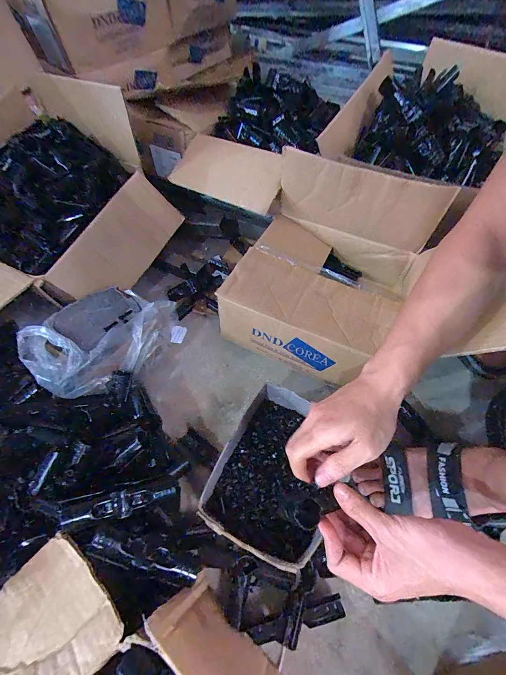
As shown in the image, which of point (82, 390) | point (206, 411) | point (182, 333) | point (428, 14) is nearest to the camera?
point (82, 390)

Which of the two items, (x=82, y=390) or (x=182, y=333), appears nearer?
(x=82, y=390)

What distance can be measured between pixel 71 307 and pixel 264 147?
20.31 inches

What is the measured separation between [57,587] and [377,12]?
2100 millimetres

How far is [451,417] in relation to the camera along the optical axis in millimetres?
534

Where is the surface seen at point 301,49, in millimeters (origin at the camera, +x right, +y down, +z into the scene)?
(248, -1472, 1488)

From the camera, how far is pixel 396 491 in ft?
1.365

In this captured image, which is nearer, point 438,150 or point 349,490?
point 349,490

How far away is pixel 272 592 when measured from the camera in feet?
1.226

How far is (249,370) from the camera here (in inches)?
22.96

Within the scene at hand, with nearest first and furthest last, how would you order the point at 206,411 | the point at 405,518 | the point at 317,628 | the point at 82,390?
the point at 405,518 → the point at 317,628 → the point at 82,390 → the point at 206,411

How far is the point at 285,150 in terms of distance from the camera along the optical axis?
51.9 cm

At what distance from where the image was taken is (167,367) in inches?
22.80

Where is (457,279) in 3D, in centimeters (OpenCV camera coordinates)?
(22.9, -6.5, 32.6)

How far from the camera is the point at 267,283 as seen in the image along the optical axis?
1.703ft

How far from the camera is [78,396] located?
470mm

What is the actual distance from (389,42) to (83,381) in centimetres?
190.3

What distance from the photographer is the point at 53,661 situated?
0.902ft

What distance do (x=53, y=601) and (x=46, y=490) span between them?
11.8 centimetres

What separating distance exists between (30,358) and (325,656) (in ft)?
1.918

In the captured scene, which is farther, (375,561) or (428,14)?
(428,14)

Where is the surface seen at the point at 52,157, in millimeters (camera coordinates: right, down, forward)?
(-423, -380, 613)

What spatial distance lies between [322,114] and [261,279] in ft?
1.446
